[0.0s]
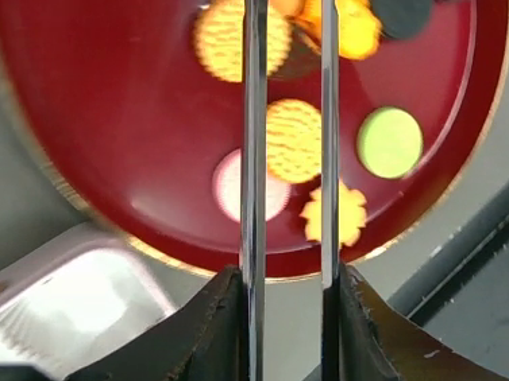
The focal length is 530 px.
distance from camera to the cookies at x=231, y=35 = 276 mm
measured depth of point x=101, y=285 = 277 mm
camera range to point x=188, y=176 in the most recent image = 301 mm
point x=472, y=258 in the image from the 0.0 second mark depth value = 406 mm
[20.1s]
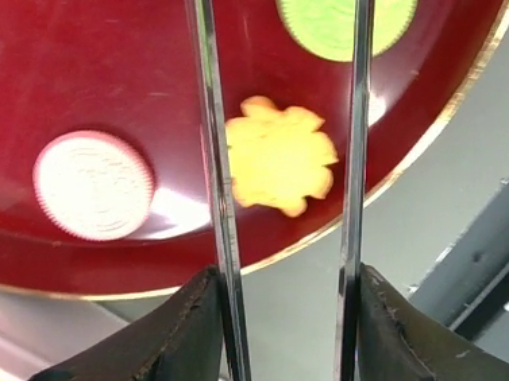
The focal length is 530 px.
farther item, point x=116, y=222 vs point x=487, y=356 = point x=116, y=222
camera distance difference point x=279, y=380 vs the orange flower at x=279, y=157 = 65 mm
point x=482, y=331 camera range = 237 mm
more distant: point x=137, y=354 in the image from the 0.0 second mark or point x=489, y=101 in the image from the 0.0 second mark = point x=489, y=101 in the image from the 0.0 second mark
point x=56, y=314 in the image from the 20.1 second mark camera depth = 222 mm
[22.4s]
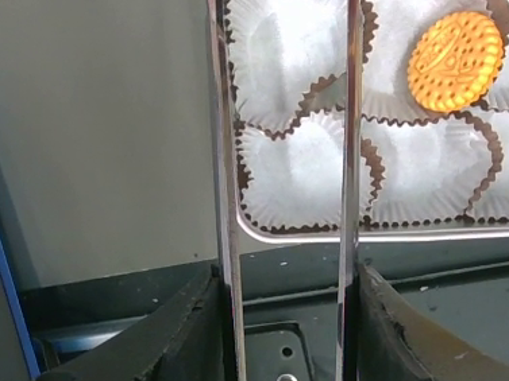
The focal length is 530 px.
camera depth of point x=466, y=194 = 263 mm
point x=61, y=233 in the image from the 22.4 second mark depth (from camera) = 338 mm
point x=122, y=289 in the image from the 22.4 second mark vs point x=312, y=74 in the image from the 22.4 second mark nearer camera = point x=312, y=74 in the image from the 22.4 second mark
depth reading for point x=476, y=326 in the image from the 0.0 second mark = 397 mm
